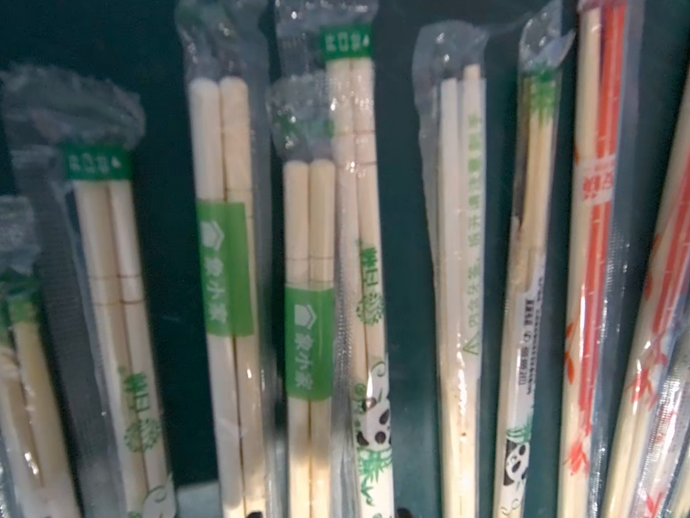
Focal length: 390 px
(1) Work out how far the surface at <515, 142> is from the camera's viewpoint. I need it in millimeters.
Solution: 103mm
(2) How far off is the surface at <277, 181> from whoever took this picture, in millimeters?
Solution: 86mm
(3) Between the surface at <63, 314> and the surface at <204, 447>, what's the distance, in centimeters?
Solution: 5cm
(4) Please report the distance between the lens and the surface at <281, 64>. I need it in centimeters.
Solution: 8cm
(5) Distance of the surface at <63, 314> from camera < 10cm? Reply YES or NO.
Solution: YES
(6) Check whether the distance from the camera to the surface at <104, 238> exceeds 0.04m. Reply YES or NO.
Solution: YES
